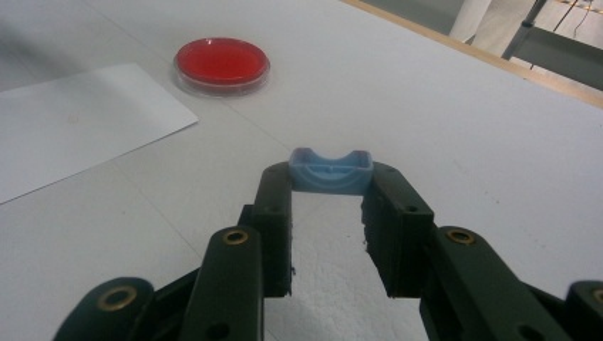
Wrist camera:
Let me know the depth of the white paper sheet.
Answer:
approximately 197 mm
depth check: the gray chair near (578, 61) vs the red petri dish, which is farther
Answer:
the gray chair
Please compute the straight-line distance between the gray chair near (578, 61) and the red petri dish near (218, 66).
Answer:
approximately 1728 mm
